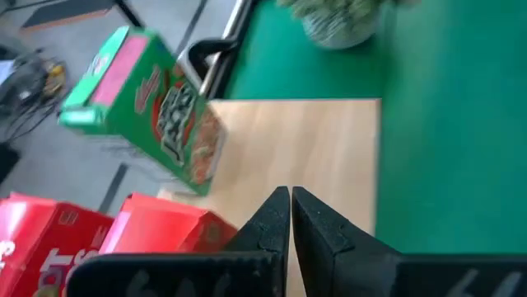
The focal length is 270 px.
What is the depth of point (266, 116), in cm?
26.5
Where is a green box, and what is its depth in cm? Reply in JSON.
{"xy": [134, 101], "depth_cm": 16.0}
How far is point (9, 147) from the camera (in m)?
1.85
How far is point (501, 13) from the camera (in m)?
0.29
